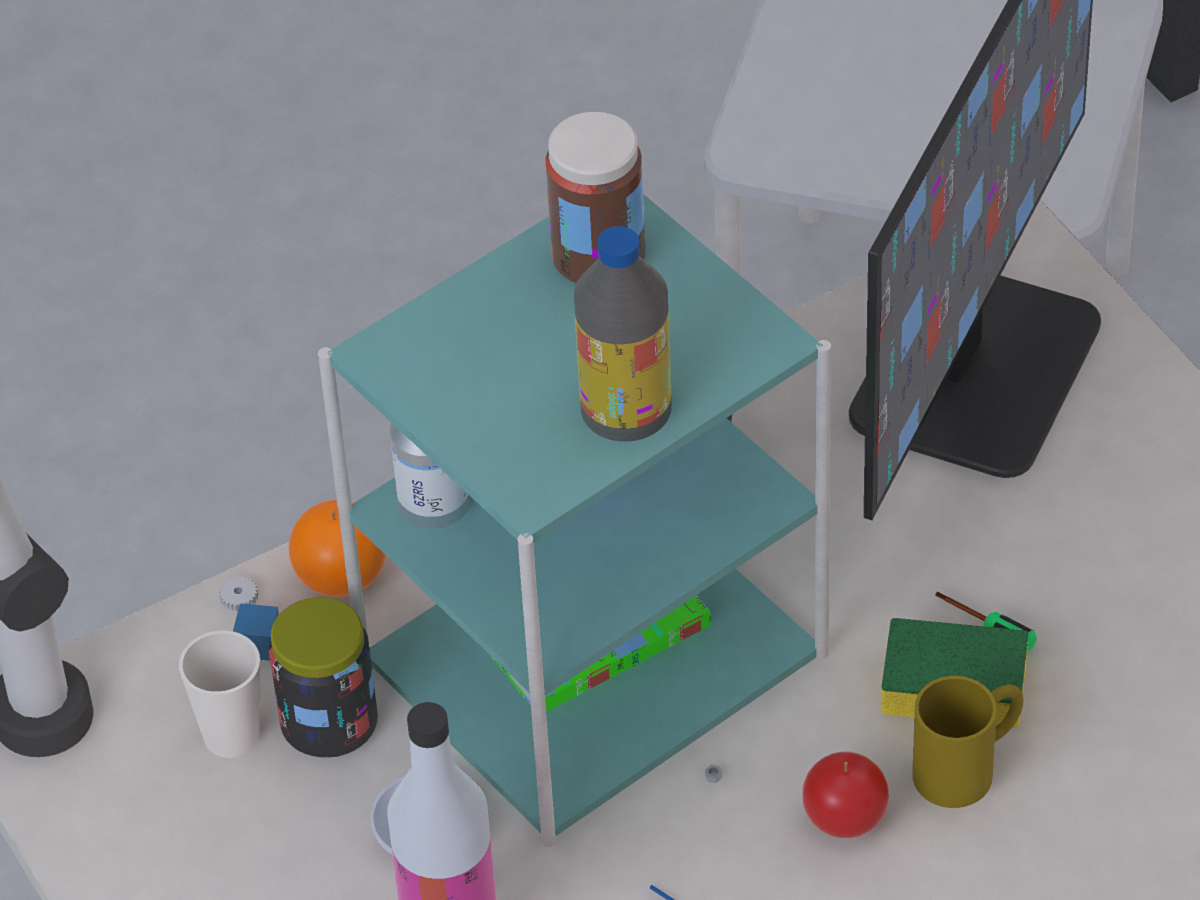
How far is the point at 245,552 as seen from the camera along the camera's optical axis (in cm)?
478.7

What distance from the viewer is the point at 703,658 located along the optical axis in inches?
136.86

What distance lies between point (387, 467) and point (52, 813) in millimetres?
1494

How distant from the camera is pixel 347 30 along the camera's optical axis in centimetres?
535.1

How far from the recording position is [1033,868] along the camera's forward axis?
3338mm

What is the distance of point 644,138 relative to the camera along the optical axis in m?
5.203

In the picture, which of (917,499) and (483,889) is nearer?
(483,889)

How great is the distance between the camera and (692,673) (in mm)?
3466

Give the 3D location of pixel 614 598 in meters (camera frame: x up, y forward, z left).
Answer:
(-0.117, 3.283, -0.011)

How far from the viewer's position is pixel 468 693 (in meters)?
3.461

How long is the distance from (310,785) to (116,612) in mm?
1357

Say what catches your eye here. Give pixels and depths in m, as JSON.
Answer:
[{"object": "bottle", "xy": [439, 820], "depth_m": 3.131}, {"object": "monitor", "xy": [948, 253], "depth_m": 3.445}]

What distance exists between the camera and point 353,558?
133.60 inches

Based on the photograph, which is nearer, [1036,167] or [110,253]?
[1036,167]

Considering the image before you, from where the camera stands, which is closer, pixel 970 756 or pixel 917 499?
pixel 970 756

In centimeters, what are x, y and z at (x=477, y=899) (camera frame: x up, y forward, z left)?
(-34.6, 320.9, 9.4)

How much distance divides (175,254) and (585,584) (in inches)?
75.16

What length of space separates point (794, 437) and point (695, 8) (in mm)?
1797
